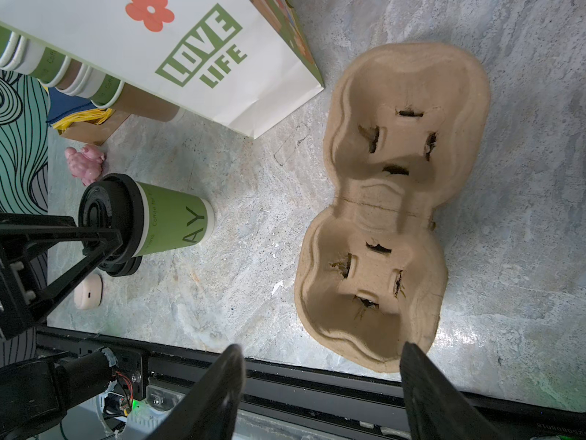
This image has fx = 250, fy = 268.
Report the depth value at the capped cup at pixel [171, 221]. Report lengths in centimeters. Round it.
approximately 30 centimeters
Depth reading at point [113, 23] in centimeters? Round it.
approximately 17 centimeters
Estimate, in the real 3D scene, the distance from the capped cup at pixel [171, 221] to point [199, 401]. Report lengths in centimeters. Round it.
approximately 26 centimeters
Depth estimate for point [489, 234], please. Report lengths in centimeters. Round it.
approximately 19 centimeters
